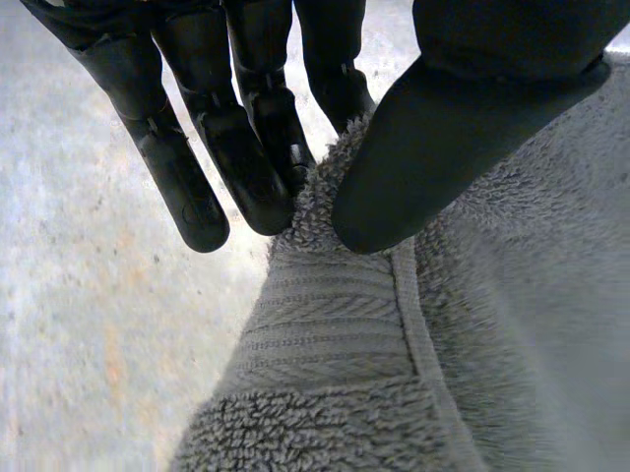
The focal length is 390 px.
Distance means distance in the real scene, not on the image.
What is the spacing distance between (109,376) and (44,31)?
0.767 meters

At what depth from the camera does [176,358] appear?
20.16 inches

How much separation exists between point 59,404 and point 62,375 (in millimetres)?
36

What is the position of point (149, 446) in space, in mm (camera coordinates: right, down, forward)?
(-199, 249, 458)

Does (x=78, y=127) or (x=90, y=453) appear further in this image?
(x=78, y=127)

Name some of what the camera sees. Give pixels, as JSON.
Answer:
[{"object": "towel", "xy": [394, 354]}]

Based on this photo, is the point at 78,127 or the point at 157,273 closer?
the point at 157,273

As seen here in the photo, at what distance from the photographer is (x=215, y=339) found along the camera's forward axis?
529 mm

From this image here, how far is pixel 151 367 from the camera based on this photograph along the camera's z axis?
1.650 ft

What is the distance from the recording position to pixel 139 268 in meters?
0.571

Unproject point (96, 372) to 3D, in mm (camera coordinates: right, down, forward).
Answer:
(-282, 171, 493)

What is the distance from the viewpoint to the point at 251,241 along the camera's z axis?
0.613 metres

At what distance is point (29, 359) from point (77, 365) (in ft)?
0.202

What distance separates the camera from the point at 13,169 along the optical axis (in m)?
0.636

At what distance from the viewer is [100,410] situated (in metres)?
0.471

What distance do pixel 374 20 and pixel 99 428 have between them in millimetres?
1057

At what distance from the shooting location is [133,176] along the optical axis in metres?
0.654

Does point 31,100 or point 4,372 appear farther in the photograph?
point 31,100
